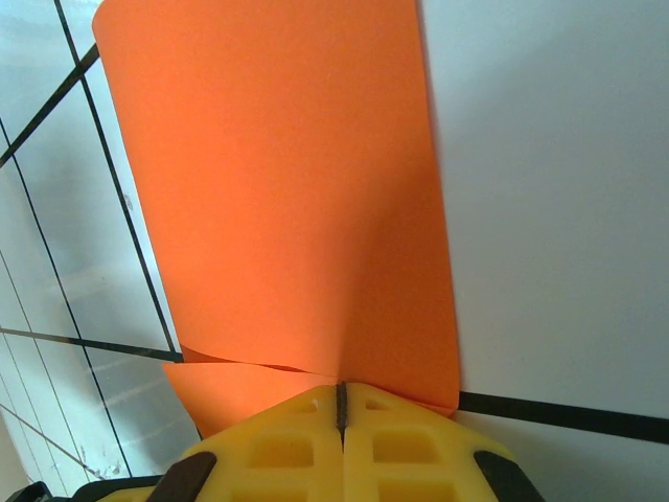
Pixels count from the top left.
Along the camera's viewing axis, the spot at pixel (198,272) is 11.9 cm out.
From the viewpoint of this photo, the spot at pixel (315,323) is 9.4 cm away.
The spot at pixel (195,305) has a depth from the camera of 12.5 cm.
